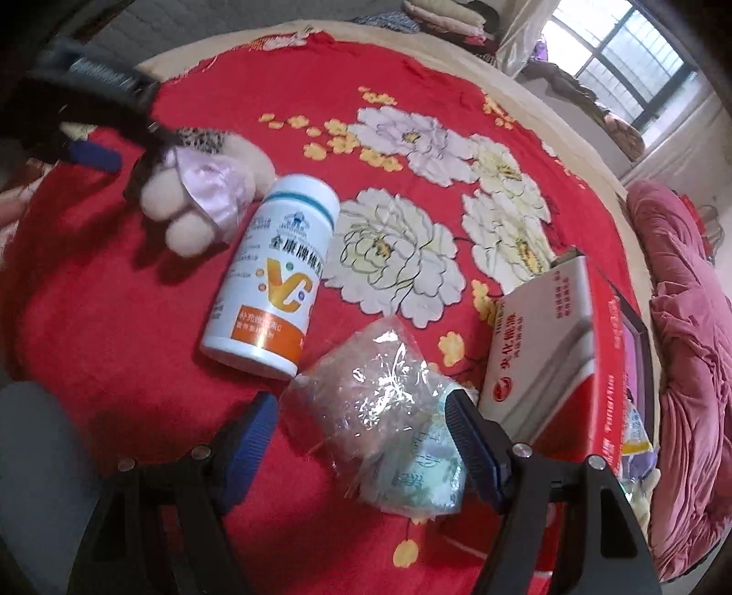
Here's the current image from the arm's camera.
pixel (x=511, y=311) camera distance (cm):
17.7
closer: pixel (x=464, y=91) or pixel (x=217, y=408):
pixel (x=217, y=408)
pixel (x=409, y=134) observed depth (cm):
27.6
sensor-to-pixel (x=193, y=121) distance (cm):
19.0
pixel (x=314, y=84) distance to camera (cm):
27.2
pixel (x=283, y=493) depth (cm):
11.2
